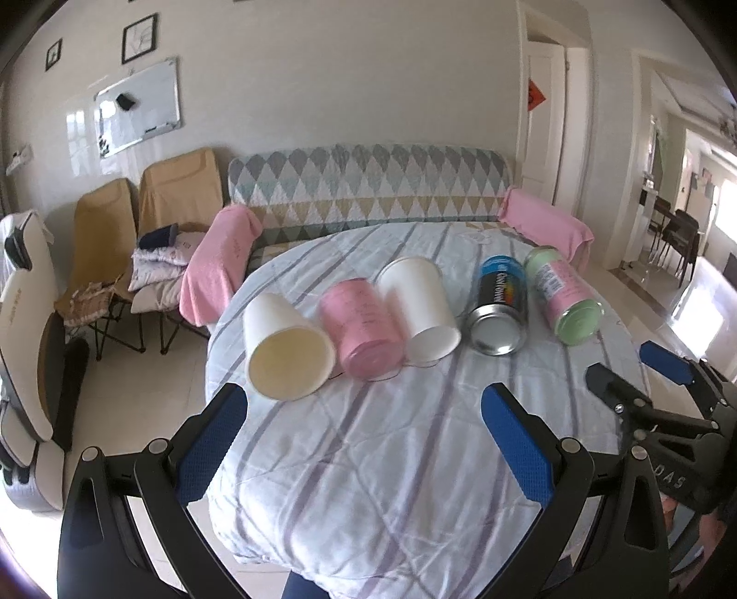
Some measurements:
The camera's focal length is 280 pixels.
camera depth of pixel x=414, y=218 (cm)	141.7
camera depth of pixel x=562, y=220 (cm)	111.4
camera depth of pixel x=433, y=283 (cm)	26.4
camera depth of pixel x=203, y=163 (cm)	115.4
camera depth of pixel x=233, y=327 (cm)	30.5
